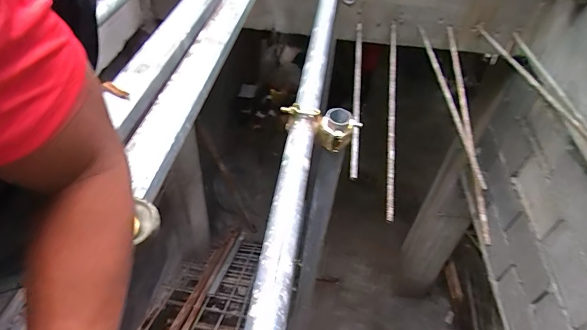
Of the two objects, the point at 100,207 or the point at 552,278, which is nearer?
the point at 100,207

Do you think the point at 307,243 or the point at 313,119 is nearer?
the point at 313,119

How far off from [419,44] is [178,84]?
2001 mm

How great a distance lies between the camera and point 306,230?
101.6cm

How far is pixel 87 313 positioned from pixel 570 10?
7.430 feet

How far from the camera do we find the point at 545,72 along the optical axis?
203.2 centimetres

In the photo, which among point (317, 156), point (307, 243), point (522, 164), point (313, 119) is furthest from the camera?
point (522, 164)

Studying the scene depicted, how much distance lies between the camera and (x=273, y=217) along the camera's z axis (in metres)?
0.59

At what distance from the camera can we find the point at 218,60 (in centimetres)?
103.8

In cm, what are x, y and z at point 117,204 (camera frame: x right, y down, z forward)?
(-13.3, 3.0, 29.1)

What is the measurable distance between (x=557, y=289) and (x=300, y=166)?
182.1cm

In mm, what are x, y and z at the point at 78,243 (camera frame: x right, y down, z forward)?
(-151, 55, 272)

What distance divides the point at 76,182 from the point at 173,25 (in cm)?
164.6

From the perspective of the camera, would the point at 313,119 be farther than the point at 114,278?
Yes

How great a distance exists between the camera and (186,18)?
168.5 cm

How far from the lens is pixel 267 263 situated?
534 mm

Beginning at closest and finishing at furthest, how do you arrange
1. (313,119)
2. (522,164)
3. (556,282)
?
(313,119), (556,282), (522,164)

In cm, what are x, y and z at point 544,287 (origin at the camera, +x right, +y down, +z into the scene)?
(132.3, 64.4, 203.3)

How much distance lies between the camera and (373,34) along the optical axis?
100.73 inches

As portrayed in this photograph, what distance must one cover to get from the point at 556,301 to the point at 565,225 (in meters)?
0.37

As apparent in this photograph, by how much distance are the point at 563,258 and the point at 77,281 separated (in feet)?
7.40

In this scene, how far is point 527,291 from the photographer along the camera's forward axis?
221.8 cm

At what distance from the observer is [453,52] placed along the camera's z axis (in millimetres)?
2218
